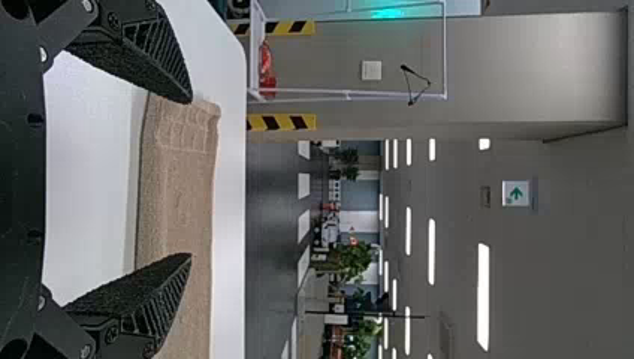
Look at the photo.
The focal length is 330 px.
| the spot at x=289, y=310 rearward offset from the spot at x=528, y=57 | 3.75 metres |
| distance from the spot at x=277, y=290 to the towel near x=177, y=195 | 4.90 metres |
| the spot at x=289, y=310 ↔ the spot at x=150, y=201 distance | 5.93 metres |
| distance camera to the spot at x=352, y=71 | 2.11 metres |
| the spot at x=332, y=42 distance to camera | 2.13 metres |
